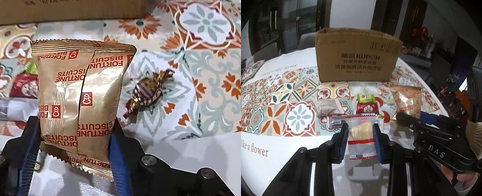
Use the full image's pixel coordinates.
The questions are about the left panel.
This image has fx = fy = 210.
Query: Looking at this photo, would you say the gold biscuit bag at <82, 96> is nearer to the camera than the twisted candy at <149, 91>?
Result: yes
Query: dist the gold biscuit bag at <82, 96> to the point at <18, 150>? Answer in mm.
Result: 40 millimetres
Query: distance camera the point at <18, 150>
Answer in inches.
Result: 3.2 inches
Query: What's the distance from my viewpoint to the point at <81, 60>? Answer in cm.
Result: 10.5 centimetres
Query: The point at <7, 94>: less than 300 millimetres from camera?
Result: yes
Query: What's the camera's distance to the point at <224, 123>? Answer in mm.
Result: 174 millimetres
